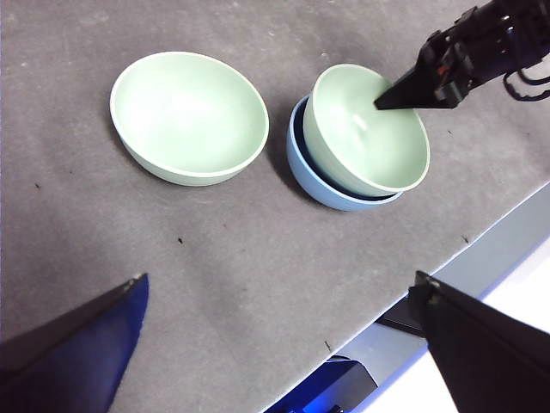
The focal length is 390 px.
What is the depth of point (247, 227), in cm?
37.6
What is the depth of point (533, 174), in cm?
56.0
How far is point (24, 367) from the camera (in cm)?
7.7
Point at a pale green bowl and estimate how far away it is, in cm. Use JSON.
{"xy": [190, 116], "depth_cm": 40.1}
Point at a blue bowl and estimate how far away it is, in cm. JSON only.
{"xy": [312, 180], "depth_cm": 35.5}
